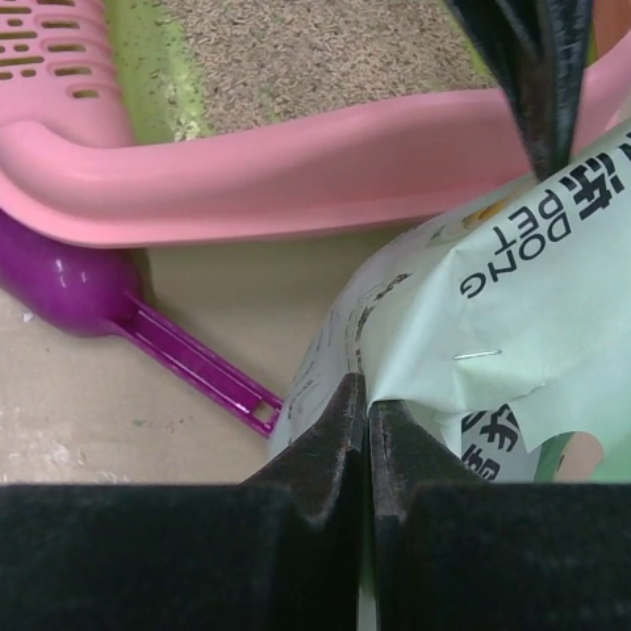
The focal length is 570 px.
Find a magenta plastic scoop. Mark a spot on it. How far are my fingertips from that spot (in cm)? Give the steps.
Where the fingertips would meet: at (365, 383), depth ≈ 15.0 cm
Magenta plastic scoop: at (76, 283), depth ≈ 30.2 cm
Ahead = object depth − fingertip depth = 30.2 − 15.0 = 15.2 cm
Right of the fingertips ≈ -15.5 cm
Down from the fingertips ≈ -3.7 cm
Total distance = √(ahead² + right² + down²) = √(15.2² + (-15.5)² + (-3.7)²) = 22.0 cm
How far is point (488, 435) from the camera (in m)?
0.142
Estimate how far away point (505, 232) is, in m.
0.137
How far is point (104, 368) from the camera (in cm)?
33.6
